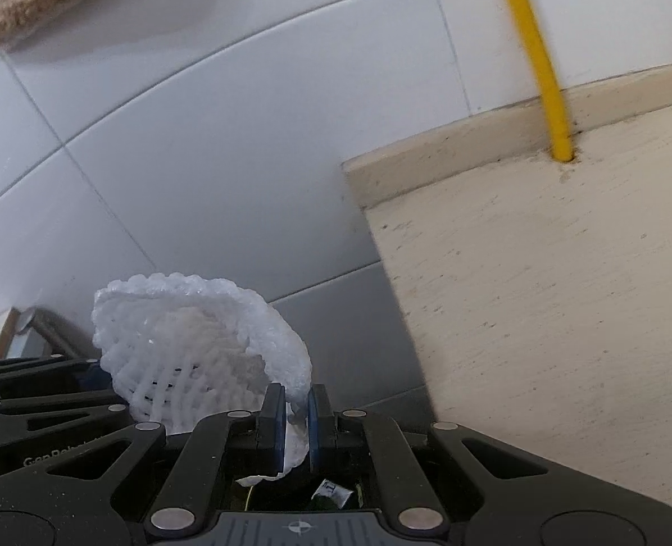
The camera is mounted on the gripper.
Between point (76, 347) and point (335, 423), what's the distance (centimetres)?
46.8 centimetres
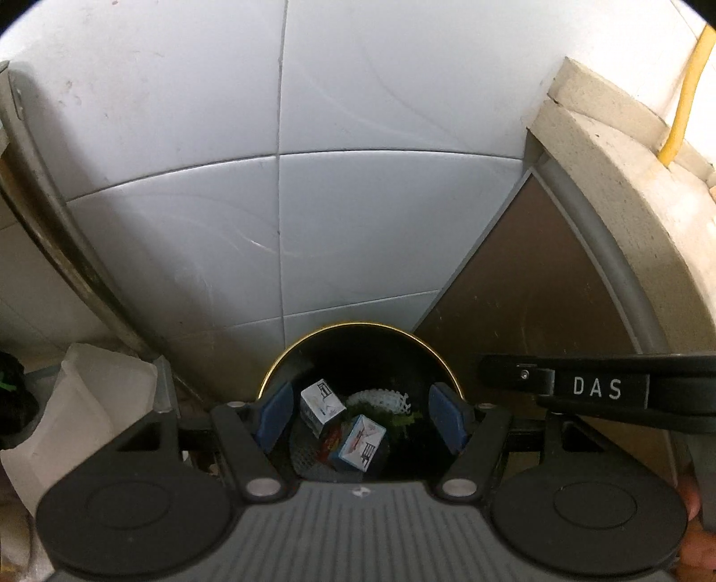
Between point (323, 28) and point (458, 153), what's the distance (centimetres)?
16.1 centimetres
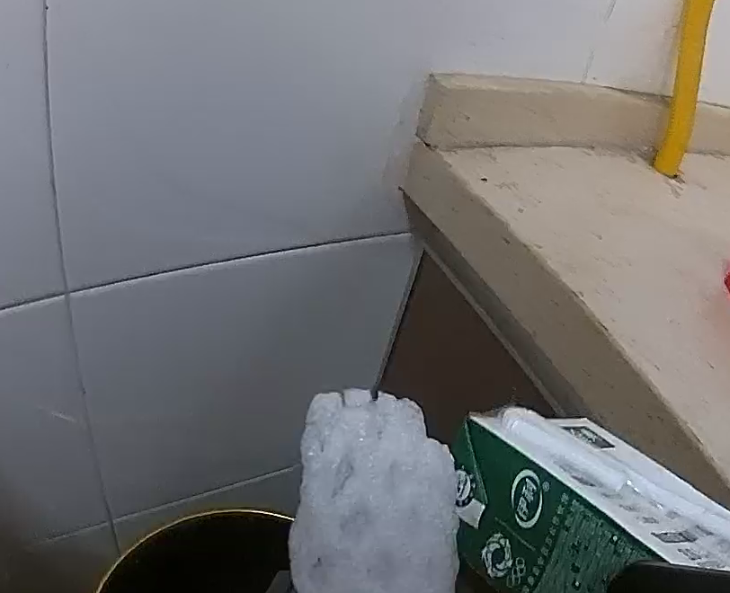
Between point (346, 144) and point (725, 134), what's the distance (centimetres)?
35.5 centimetres
